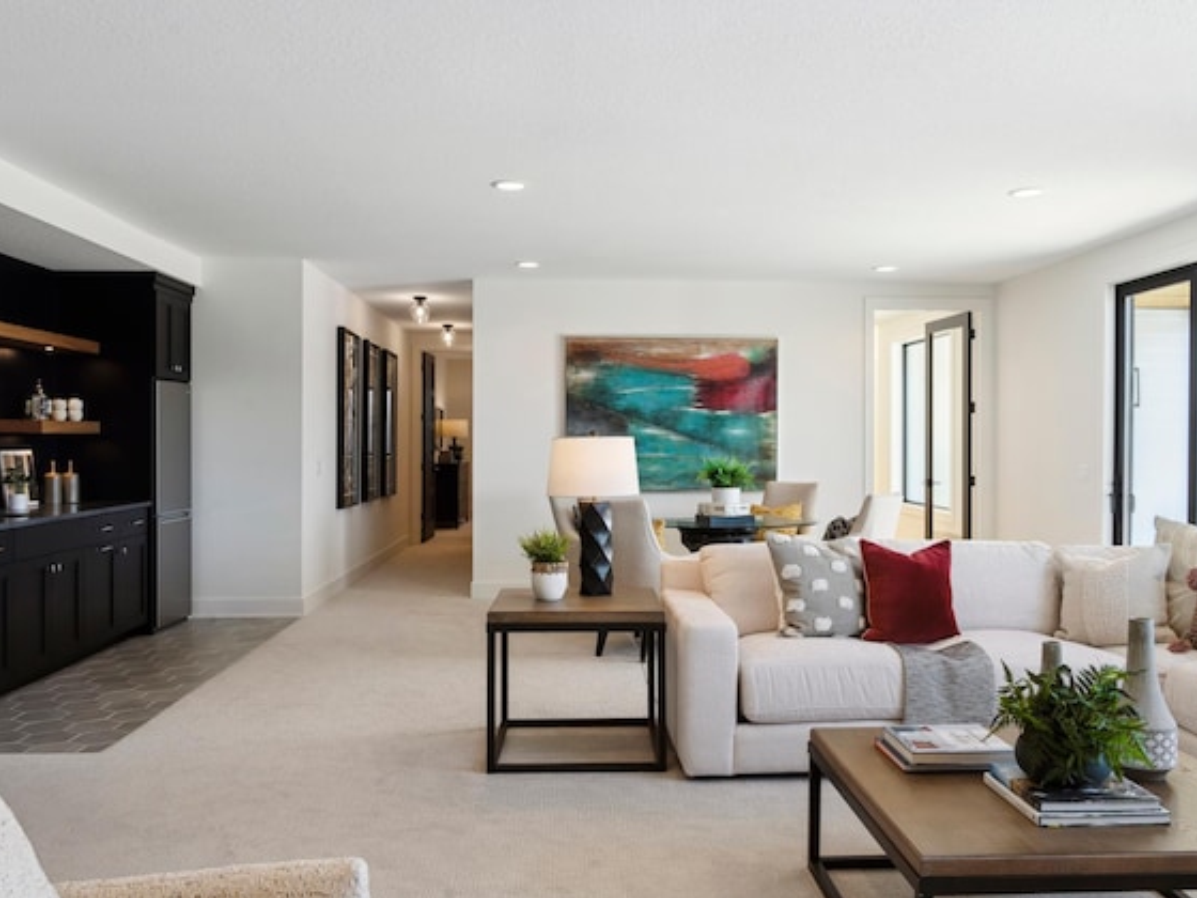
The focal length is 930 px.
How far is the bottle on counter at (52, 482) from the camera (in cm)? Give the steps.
Opposite edges: (52, 460), (52, 510)
Physical span ≈ 31.0 cm
Apparent span = 510 - 460 = 50 px
Distance from the camera = focal length * physical span / apparent span = 930 * 31.0 / 50 = 576.6 cm
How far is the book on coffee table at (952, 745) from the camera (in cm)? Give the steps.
Opposite edges: (879, 748), (1012, 746)
Physical span ≈ 34.6 cm
Apparent span = sqrt((1012 - 879)^2 + (748 - 746)^2) = 133 px
Distance from the camera = focal length * physical span / apparent span = 930 * 34.6 / 133 = 241.9 cm
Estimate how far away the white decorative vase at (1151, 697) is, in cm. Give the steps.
Opposite edges: (1149, 617), (1151, 778)
Physical span ≈ 39.8 cm
Apparent span = sqrt((1151 - 1149)^2 + (778 - 617)^2) = 161 px
Distance from the camera = focal length * physical span / apparent span = 930 * 39.8 / 161 = 229.9 cm
